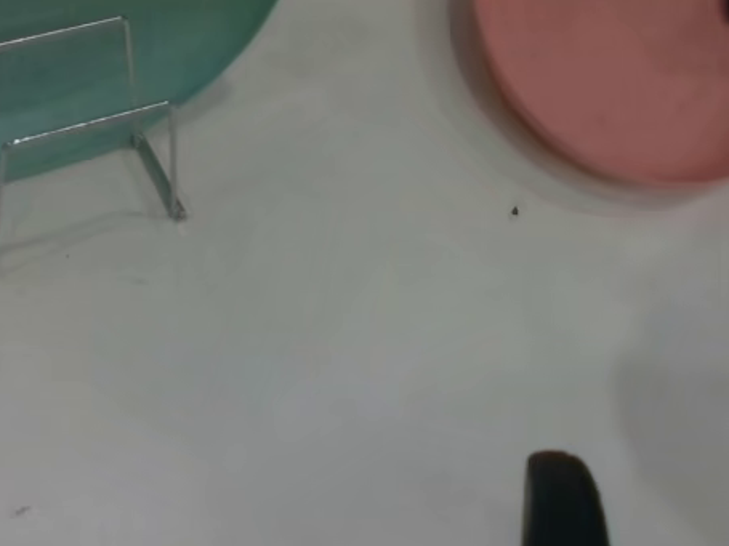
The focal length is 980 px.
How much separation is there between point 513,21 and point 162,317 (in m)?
0.252

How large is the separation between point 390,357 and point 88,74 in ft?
0.588

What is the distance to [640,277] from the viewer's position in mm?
507

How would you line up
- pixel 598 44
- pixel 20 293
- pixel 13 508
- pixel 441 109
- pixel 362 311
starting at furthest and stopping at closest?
pixel 598 44 > pixel 441 109 > pixel 362 311 > pixel 20 293 > pixel 13 508

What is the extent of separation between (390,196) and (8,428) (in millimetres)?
201

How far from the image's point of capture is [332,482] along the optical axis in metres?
0.421

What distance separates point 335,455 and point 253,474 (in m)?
0.036

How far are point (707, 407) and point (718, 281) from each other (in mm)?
73

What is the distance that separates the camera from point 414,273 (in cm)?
47.0

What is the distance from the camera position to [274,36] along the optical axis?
496 mm

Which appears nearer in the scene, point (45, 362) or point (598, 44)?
point (45, 362)

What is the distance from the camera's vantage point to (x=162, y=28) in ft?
1.385

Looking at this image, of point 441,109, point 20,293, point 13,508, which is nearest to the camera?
point 13,508

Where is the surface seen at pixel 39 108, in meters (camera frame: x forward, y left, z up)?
(0.427, 0.137, 0.070)

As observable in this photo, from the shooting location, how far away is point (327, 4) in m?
0.512

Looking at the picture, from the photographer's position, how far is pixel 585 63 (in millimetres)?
543

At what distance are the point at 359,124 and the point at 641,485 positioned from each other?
22.4cm

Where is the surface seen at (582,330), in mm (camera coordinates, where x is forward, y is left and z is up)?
(485, -109, -29)

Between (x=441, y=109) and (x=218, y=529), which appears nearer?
(x=218, y=529)

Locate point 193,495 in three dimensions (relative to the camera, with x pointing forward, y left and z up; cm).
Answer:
(40.3, 7.0, -9.1)

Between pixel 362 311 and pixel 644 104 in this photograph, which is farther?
pixel 644 104

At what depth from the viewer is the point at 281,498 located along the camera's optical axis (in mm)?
413

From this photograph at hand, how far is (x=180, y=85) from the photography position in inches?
17.30
